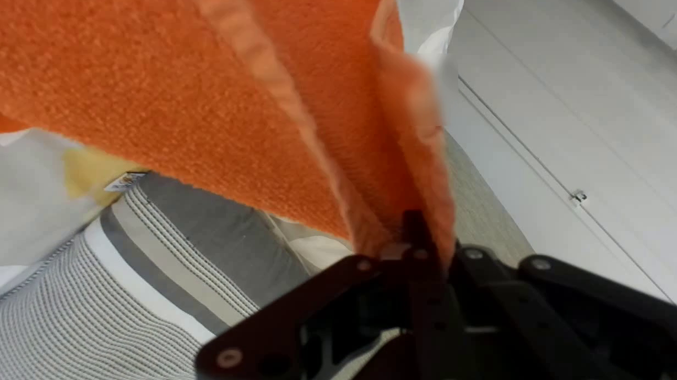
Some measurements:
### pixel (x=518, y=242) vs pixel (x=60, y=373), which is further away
pixel (x=518, y=242)

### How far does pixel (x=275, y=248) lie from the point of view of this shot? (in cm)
61.3 cm

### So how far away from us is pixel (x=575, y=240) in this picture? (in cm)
117.4 cm

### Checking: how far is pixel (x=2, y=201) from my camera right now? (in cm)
43.9 cm

